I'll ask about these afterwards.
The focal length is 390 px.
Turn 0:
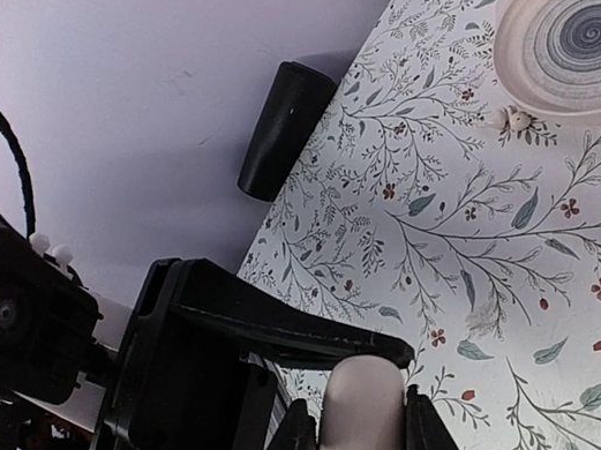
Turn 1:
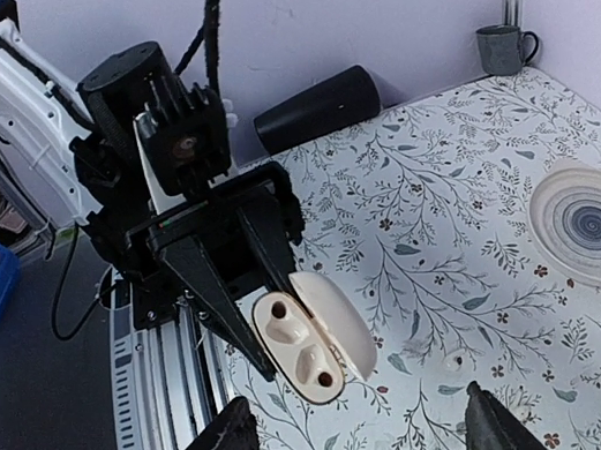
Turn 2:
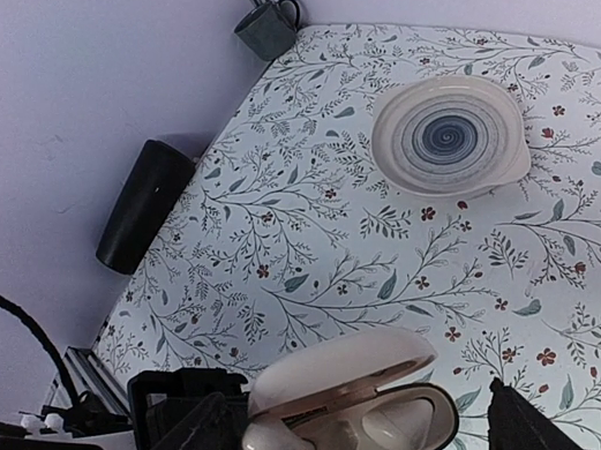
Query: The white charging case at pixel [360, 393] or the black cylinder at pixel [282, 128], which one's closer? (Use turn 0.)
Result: The white charging case is closer.
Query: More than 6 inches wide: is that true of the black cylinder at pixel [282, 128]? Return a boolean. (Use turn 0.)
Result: False
